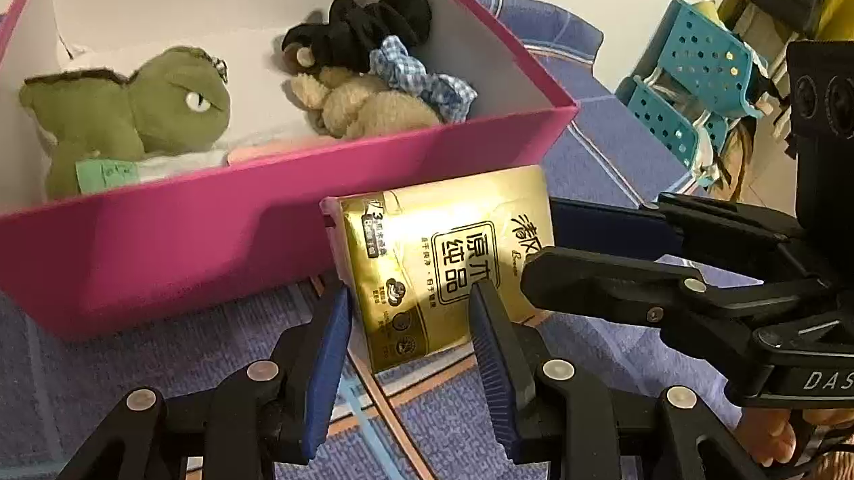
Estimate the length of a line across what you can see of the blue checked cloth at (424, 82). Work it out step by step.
Real size ≈ 7.4 cm
Opposite edges: (374, 49), (469, 111)
Size in pixels = sqrt((469 - 374)^2 + (111 - 49)^2) = 113 px
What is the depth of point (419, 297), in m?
0.118
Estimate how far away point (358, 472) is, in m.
0.155
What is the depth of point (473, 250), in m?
0.126
